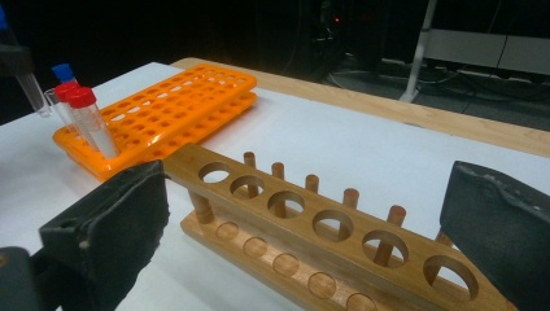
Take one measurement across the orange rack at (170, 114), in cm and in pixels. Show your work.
Actual size ~ 24.4 cm
Opposite edges: (74, 160), (253, 77)
Size in the image = sqrt((253 - 74)**2 + (160 - 77)**2) = 197 px
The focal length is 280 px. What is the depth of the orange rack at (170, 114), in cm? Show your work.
Distance = focal length * actual size / size in the image = 280 * 24.4 / 197 = 34.7 cm
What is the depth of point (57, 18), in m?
0.95
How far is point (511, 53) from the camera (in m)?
1.31
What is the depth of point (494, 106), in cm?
152.7
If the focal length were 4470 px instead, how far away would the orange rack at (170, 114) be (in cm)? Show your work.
Distance = focal length * actual size / size in the image = 4470 * 24.4 / 197 = 553.6 cm
